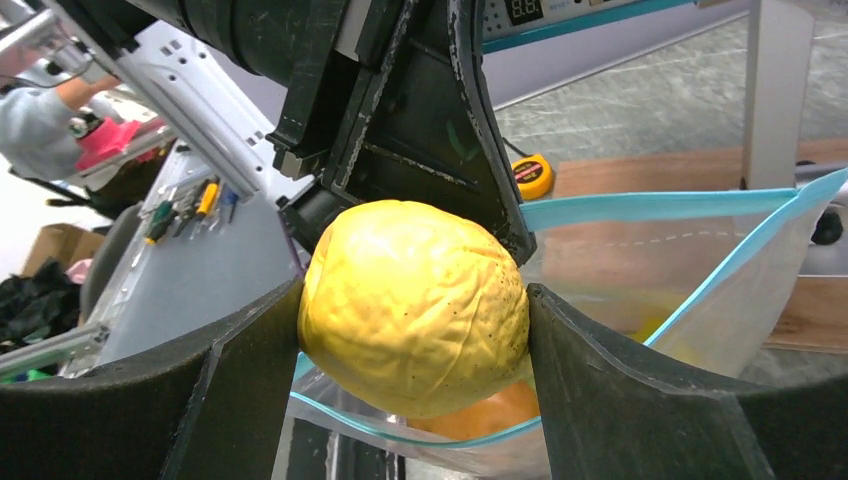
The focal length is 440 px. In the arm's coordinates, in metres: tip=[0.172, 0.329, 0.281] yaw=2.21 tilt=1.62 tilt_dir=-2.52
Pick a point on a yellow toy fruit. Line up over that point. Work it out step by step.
Yellow toy fruit: pixel (415, 305)
Spot straight below the gripper: (415, 292)
Offset right in the image ≈ 0.010 m
Offset up in the image ≈ -0.023 m
Image right, in the arm's axes = (cos(yaw), sin(yaw)) = (cos(2.21), sin(2.21)) = (-0.597, 0.803)
Image up, in the arm's axes = (-sin(yaw), cos(yaw)) = (-0.803, -0.597)
Move = offset right × image right + offset up × image up = 0.010 × (-0.597, 0.803) + (-0.023) × (-0.803, -0.597) = (0.012, 0.022) m
Goal = tip + move = (0.172, 0.329) + (0.012, 0.022) = (0.184, 0.351) m
Distance to move = √(0.012² + 0.022²) = 0.025 m
Already lined up (within 0.02 m)? 0.025 ≥ 0.02, so no
